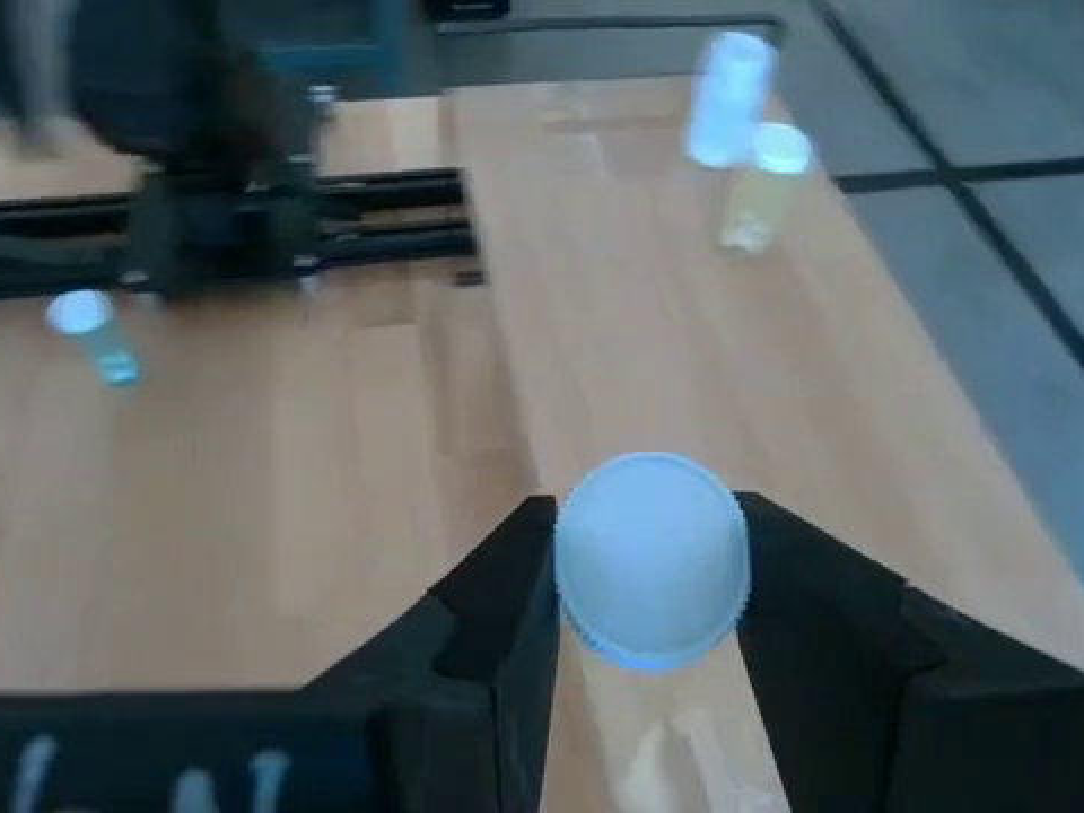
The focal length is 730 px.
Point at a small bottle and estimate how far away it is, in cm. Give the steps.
Position in the image: (730, 86)
Edge pixels: (695, 89), (761, 111)
Size in pixels = sqrt((761 - 695)^2 + (111 - 89)^2) = 70 px
Actual size ≈ 3.6 cm
Depth = focal length * actual size / size in pixels = 730 * 3.6 / 70 = 37.5 cm
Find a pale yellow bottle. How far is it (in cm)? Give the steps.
Position in the image: (771, 177)
Edge pixels: (736, 248), (792, 127)
Size in pixels = sqrt((792 - 736)^2 + (248 - 127)^2) = 133 px
Actual size ≈ 6.4 cm
Depth = focal length * actual size / size in pixels = 730 * 6.4 / 133 = 35.1 cm
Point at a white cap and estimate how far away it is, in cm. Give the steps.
Position in the image: (651, 534)
Edge pixels: (652, 455), (652, 669)
Size in pixels = 669 - 455 = 214 px
Actual size ≈ 2.7 cm
Depth = focal length * actual size / size in pixels = 730 * 2.7 / 214 = 9.2 cm
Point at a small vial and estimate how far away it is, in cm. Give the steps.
Position in the image: (77, 315)
Edge pixels: (63, 294), (138, 372)
Size in pixels = sqrt((138 - 63)^2 + (372 - 294)^2) = 108 px
Actual size ≈ 6.3 cm
Depth = focal length * actual size / size in pixels = 730 * 6.3 / 108 = 42.6 cm
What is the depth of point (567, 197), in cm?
37.2
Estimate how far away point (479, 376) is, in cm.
48.5
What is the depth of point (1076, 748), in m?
0.042
